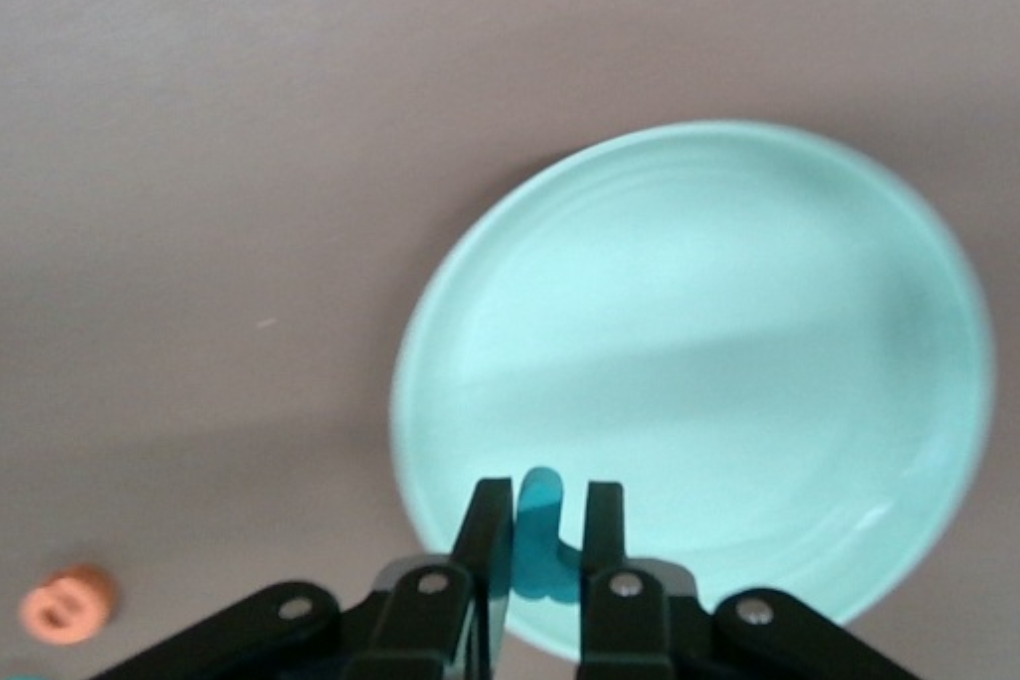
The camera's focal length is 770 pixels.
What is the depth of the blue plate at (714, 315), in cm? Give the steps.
True size: about 19.6 cm
Edge pixels: (421, 299), (990, 417)
Size in pixels = sqrt((990 - 421)^2 + (417 - 299)^2) = 581 px
Depth = focal length * true size / size in pixels = 770 * 19.6 / 581 = 26.0 cm
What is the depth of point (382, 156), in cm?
25.0
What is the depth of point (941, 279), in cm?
25.8
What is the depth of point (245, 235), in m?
0.252
